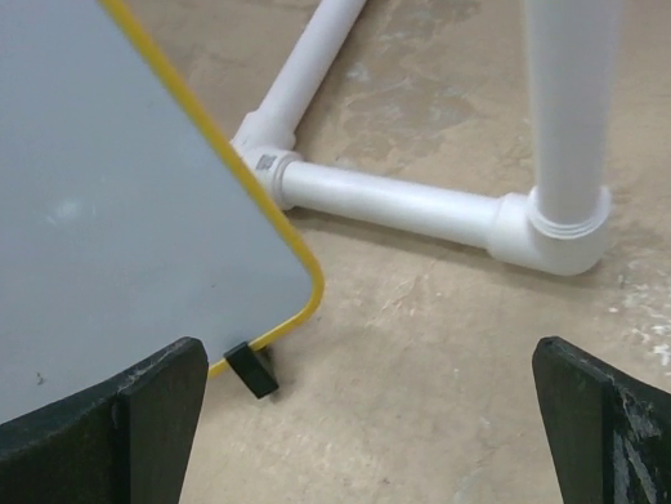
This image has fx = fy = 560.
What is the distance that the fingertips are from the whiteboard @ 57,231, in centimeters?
15.3 centimeters

